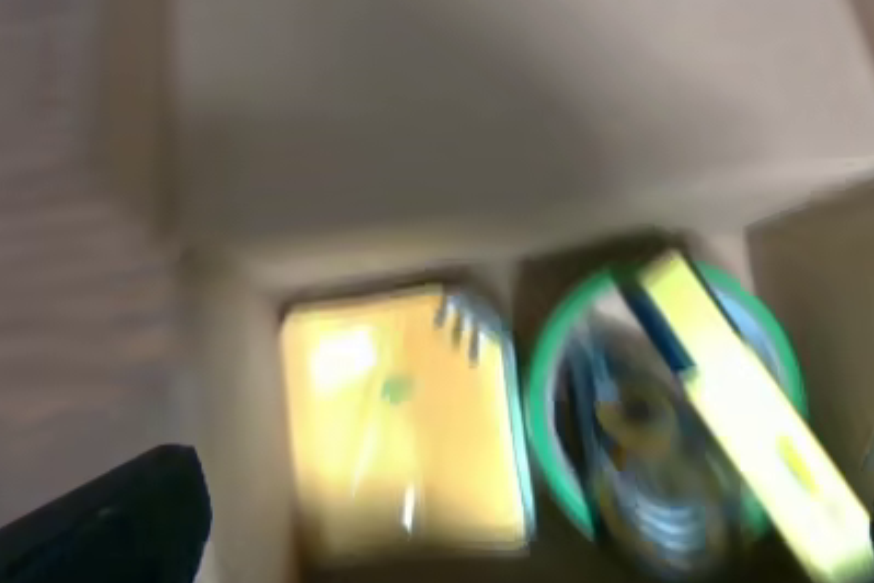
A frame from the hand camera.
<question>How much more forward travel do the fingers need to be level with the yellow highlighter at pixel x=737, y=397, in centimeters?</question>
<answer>About 10 cm.</answer>
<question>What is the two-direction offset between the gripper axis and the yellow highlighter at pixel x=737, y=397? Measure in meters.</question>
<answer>Move 0.06 m right and 0.06 m down.</answer>
